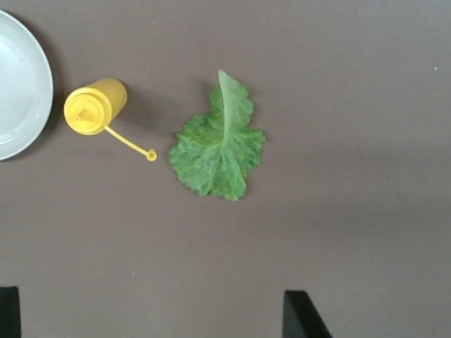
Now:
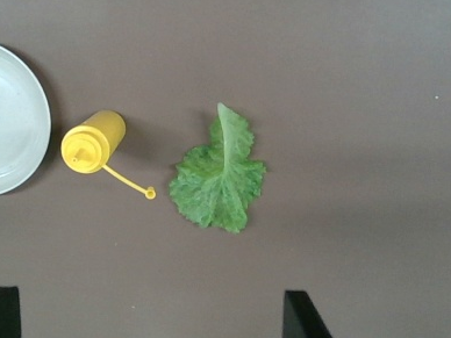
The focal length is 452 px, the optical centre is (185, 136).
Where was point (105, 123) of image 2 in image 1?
[107, 87]
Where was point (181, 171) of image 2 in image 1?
[182, 139]
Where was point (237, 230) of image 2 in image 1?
[236, 198]
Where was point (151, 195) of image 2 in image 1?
[152, 157]
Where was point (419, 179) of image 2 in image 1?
[416, 150]
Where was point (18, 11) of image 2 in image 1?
out of view
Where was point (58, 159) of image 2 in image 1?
[61, 123]
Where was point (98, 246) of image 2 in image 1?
[99, 213]
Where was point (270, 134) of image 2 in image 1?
[270, 103]
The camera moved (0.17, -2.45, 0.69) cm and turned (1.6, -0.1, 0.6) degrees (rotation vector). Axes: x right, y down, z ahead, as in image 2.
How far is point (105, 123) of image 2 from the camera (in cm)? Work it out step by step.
In image 1: (107, 87)
Lens distortion: small
With the camera's turn undone = (107, 87) rotated by (-1.6, 0.1, -0.6) degrees = (108, 101)
Shift in y = 101 − 123 = -22 px
Pixels from centre = 101 − 136 = -35 px
Depth = (focal length × move down − pixels from centre × move ahead) ÷ shift = (452 × (-2.45) − (-35) × 0.69) ÷ (-22) = (-1107.4 − (-24.15)) ÷ (-22) = -1083.25 ÷ (-22) = 49.2 cm
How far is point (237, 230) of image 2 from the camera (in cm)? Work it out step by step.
In image 1: (236, 198)
Lens distortion: small
With the camera's turn undone = (236, 198) rotated by (-1.6, 0.1, -0.6) degrees = (238, 210)
Shift in y = 210 − 230 = -20 px
Pixels from centre = 210 − 136 = 74 px
Depth = (focal length × move down − pixels from centre × move ahead) ÷ shift = (452 × (-2.45) − 74 × 0.69) ÷ (-20) = (-1107.4 − 51.06) ÷ (-20) = -1158.46 ÷ (-20) = 57.9 cm
